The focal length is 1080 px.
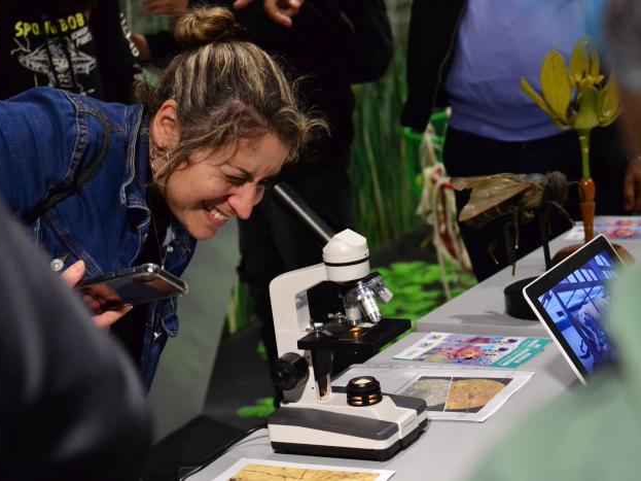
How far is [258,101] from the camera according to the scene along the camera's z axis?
2.17m

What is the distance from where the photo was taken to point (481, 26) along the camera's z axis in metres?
3.49

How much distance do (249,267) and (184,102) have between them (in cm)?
167

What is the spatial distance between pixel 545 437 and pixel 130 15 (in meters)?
4.32

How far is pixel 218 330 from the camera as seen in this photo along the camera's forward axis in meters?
4.25

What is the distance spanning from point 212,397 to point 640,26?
415 cm

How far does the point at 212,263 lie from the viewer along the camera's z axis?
4.14 meters

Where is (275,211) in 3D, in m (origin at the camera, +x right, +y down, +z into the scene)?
(-0.15, -0.10, 3.60)

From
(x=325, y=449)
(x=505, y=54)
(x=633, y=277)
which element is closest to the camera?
(x=633, y=277)

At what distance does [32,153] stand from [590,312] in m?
1.10

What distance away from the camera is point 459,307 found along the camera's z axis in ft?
8.85

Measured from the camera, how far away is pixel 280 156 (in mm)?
2243

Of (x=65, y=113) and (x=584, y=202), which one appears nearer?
(x=65, y=113)

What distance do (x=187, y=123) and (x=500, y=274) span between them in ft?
3.83

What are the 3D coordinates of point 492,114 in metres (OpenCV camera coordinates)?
(0.56, -0.41, 3.54)

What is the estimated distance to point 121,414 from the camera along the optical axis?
2.20ft

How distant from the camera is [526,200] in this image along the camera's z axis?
2.67 meters

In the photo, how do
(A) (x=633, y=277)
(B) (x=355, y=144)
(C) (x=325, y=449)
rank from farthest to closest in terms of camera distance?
(B) (x=355, y=144)
(C) (x=325, y=449)
(A) (x=633, y=277)

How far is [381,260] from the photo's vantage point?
21.8 feet

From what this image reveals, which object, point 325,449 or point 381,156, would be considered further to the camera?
point 381,156

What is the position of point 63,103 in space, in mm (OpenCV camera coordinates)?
(-496, -264, 2091)

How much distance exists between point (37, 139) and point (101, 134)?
0.46 feet

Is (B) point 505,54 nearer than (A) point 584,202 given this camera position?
No
